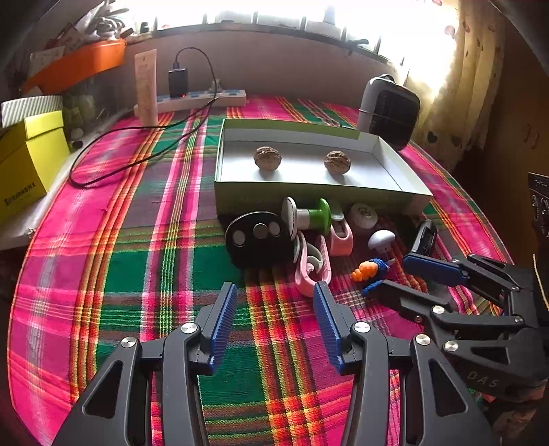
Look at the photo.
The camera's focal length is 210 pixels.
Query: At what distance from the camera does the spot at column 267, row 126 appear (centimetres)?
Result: 25.9
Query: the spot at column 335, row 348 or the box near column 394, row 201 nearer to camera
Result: spot at column 335, row 348
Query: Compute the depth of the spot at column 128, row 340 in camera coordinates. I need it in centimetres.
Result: 6.1
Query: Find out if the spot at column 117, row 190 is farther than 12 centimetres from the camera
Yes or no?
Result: Yes.
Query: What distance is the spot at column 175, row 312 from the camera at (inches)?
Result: 4.8
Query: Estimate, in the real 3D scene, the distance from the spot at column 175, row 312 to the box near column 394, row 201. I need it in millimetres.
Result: 221
